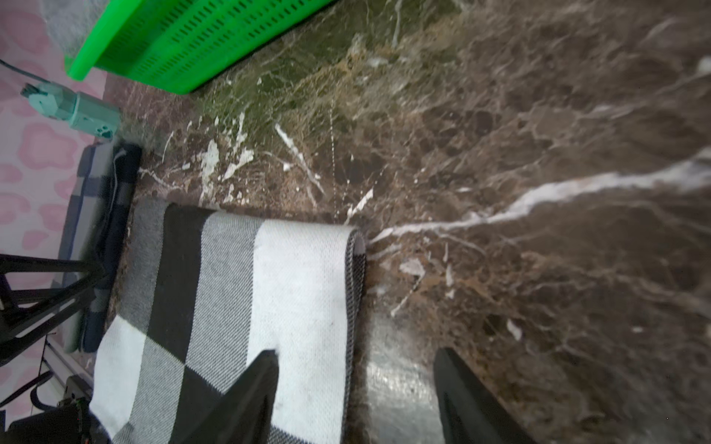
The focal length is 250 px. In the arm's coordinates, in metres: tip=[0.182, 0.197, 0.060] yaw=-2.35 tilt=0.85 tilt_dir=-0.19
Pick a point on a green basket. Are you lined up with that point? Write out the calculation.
Green basket: pixel (166, 43)
Where the gripper would land if lowered straight down: (404, 339)
Gap right in the picture ~ -0.185 m
Gap up in the picture ~ 0.220 m
Picture right, in the arm's axes = (cos(yaw), sin(yaw)) = (cos(-2.35), sin(-2.35)) = (-0.703, -0.711)
Picture up, in the arm's axes = (-sin(yaw), cos(yaw)) = (0.711, -0.703)
Move = gap right * picture right + gap up * picture up = -0.185 * (-0.703, -0.711) + 0.220 * (0.711, -0.703) = (0.286, -0.023) m
New position = tip + move = (0.182, 0.197) + (0.286, -0.023) = (0.468, 0.174) m
Length of the move = sqrt(0.286**2 + (-0.023)**2) = 0.287 m
Lined up (within 0.02 m)? 0.287 >= 0.02, so no
